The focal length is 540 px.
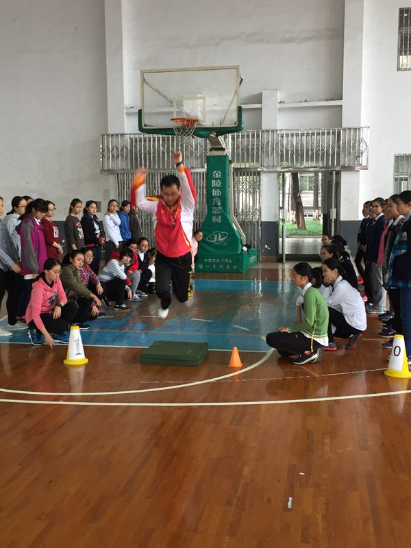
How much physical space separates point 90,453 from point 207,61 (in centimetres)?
1166

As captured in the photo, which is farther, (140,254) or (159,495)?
(140,254)

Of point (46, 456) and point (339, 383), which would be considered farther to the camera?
point (339, 383)

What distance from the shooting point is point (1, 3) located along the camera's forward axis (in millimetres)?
13883

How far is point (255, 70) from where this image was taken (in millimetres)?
13070

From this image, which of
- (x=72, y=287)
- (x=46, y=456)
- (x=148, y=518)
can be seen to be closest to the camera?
(x=148, y=518)

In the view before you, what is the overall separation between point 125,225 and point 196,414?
258 inches

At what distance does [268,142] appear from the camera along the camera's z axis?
42.4 ft

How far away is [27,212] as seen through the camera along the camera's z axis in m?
6.60

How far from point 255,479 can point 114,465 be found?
2.78 feet

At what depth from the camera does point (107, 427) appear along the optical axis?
3811 millimetres

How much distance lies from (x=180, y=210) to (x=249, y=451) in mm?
2433

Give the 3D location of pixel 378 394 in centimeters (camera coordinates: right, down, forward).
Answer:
(140, 98, 441)

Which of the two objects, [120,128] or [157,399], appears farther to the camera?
[120,128]

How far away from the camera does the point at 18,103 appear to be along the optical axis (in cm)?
1409

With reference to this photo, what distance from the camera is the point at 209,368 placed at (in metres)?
5.13

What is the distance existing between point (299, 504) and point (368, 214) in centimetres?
615

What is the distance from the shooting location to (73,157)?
13977mm

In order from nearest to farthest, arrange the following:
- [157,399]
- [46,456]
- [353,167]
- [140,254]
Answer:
1. [46,456]
2. [157,399]
3. [140,254]
4. [353,167]

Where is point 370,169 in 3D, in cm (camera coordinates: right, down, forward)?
(391, -248, 1289)

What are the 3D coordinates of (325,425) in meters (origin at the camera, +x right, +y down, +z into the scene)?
(0.85, 1.07, 3.84)

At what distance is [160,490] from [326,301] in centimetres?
337

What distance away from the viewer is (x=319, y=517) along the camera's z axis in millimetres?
2701
